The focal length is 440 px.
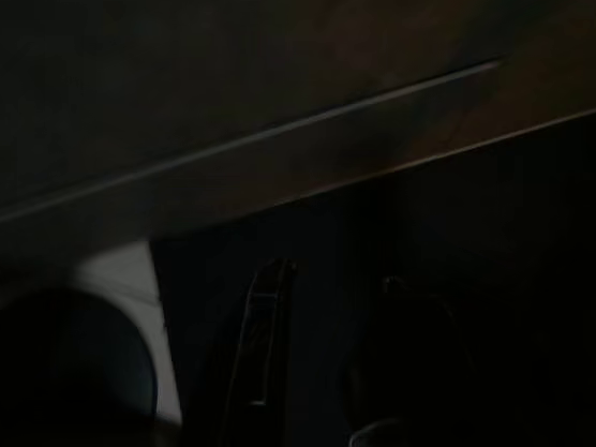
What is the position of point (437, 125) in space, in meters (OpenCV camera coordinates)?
(0.159, -0.111, 0.484)

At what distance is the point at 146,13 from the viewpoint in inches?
7.83

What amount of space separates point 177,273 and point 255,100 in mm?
450

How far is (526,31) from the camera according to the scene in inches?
12.41

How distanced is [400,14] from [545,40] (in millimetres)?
162

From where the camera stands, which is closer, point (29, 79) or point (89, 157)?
point (29, 79)

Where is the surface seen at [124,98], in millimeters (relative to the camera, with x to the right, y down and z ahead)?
(-104, -75, 260)

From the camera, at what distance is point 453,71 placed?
1.159 ft

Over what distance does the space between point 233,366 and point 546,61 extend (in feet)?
1.40

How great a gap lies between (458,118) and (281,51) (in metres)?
0.28

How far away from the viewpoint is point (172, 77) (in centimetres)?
25.3

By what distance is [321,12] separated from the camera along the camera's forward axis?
0.763 feet

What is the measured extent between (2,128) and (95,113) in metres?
0.05

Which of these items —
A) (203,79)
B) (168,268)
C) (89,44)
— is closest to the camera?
(89,44)

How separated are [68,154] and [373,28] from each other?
0.23 metres

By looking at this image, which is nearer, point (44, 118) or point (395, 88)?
point (44, 118)

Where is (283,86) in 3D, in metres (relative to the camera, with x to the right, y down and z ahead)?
(-0.010, -0.095, 0.300)

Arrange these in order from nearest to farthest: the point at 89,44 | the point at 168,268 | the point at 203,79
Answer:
the point at 89,44, the point at 203,79, the point at 168,268

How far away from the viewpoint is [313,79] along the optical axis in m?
0.30

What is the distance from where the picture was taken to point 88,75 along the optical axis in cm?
23.0

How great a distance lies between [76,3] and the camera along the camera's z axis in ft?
0.60

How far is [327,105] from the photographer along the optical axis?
0.35 meters

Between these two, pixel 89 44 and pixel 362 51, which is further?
pixel 362 51
